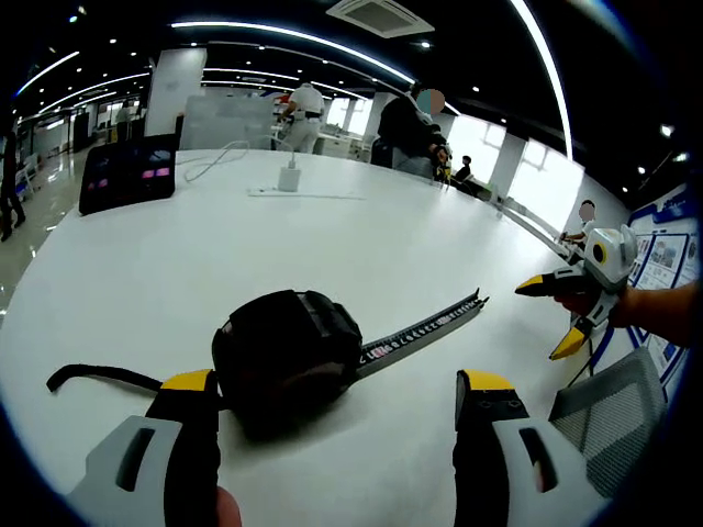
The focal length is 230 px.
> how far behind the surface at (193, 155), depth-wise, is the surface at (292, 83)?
3.995 m
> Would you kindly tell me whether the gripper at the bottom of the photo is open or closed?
The gripper is open.
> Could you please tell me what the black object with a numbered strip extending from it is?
A tape measure.
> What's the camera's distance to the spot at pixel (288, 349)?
0.093 m
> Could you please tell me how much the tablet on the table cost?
I'm sorry, but the photo can't show what the tablet cost.
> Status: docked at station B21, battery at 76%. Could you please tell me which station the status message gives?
Station B21.
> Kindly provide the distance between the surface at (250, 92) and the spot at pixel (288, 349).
7.008 m
